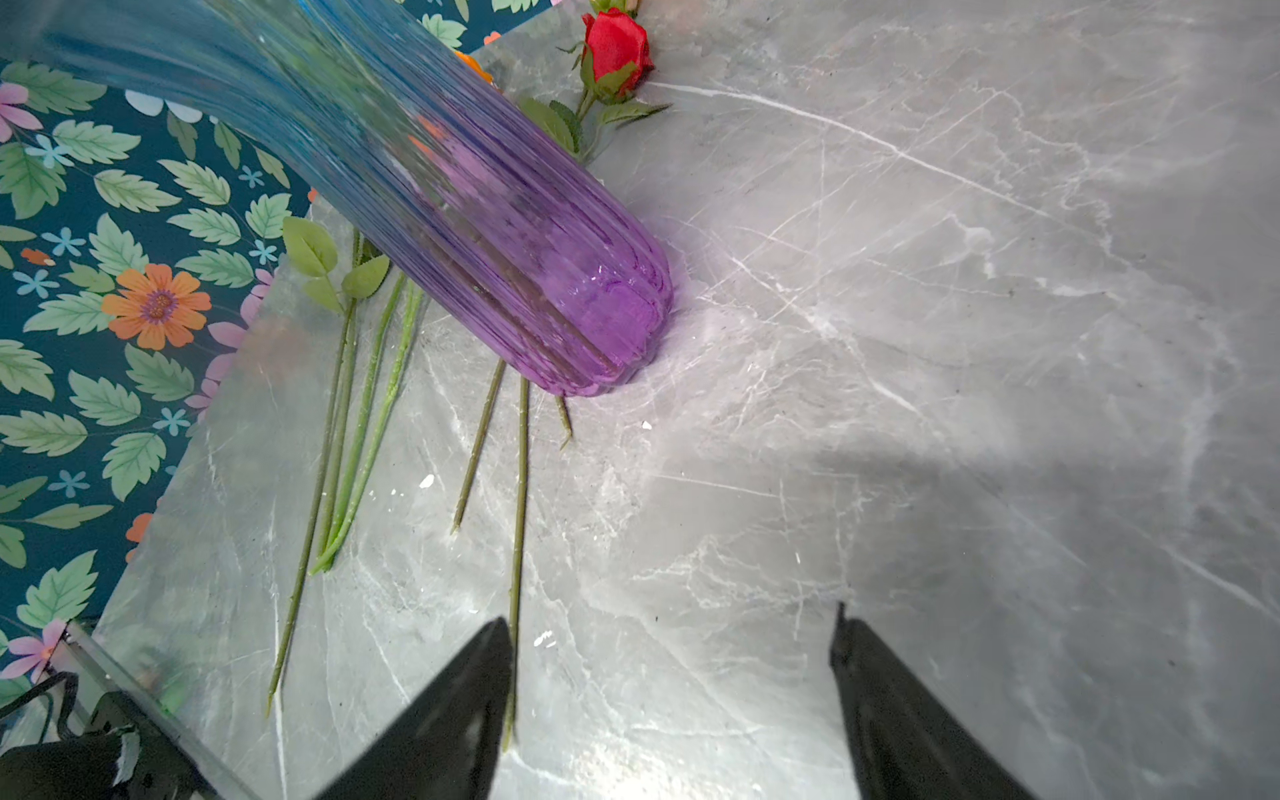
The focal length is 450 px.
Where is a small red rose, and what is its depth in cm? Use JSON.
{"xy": [615, 35], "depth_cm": 33.9}
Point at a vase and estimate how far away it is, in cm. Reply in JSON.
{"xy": [269, 76], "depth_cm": 14.9}
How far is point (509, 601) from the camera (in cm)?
24.5
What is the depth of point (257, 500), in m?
0.42
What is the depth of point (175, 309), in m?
0.60
